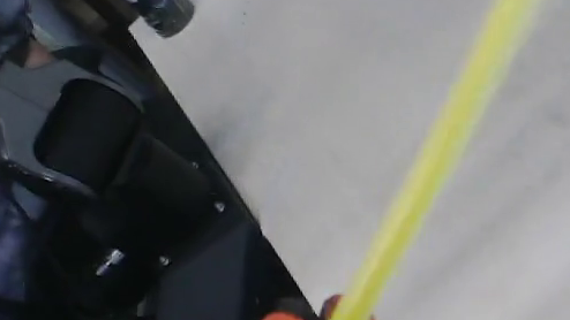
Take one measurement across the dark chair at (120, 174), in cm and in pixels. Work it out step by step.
True span ≈ 15.8 cm
Edge pixels: (55, 106), (182, 239)
Apparent span = √((182 − 55)² + (239 − 106)²) = 184 px
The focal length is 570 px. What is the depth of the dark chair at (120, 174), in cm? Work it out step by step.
Distance = focal length × true span ÷ apparent span = 570 × 15.8 ÷ 184 = 48.9 cm
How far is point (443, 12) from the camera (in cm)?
54.0
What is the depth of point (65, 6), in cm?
173.3
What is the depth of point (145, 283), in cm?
54.5
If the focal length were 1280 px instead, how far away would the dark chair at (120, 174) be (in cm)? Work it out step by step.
Distance = focal length × true span ÷ apparent span = 1280 × 15.8 ÷ 184 = 109.9 cm
